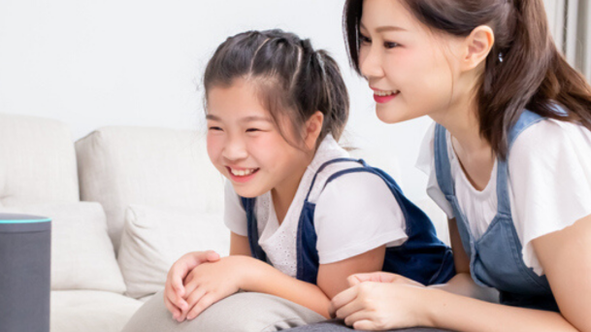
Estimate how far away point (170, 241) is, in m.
2.17
